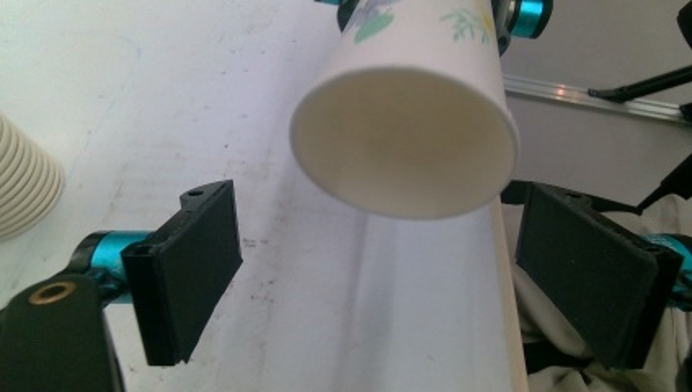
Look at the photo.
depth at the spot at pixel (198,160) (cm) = 26.2
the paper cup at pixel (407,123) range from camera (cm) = 9.9
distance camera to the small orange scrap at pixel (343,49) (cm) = Small orange scrap not visible
